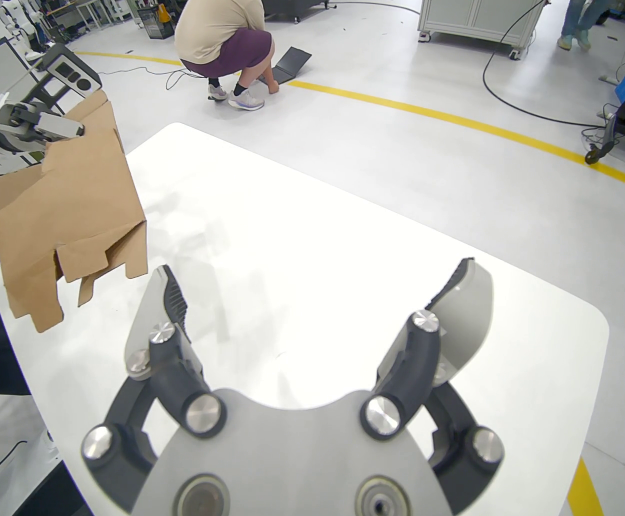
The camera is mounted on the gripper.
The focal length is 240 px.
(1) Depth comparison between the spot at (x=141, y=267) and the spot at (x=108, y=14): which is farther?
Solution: The spot at (x=108, y=14)
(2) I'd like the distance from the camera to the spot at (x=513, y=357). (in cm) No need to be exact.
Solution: 29 centimetres
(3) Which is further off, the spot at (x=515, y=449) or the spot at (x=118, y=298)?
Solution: The spot at (x=118, y=298)
